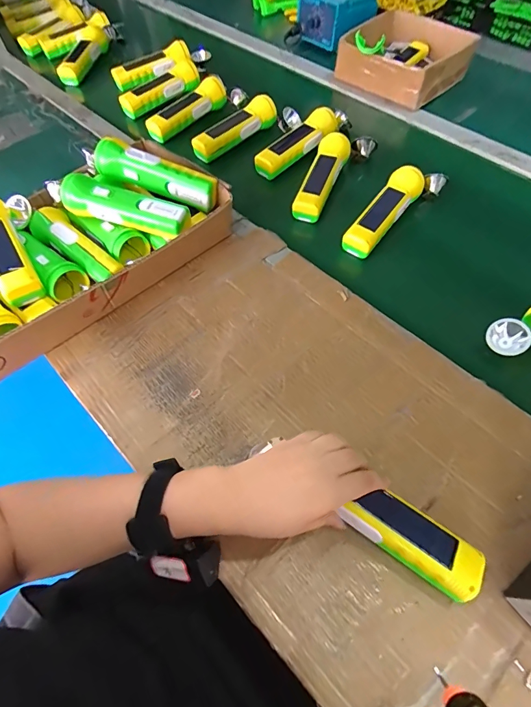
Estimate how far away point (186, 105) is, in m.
0.689
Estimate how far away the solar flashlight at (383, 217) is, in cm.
55.2
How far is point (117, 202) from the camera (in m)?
0.470
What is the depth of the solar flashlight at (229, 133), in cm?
67.6
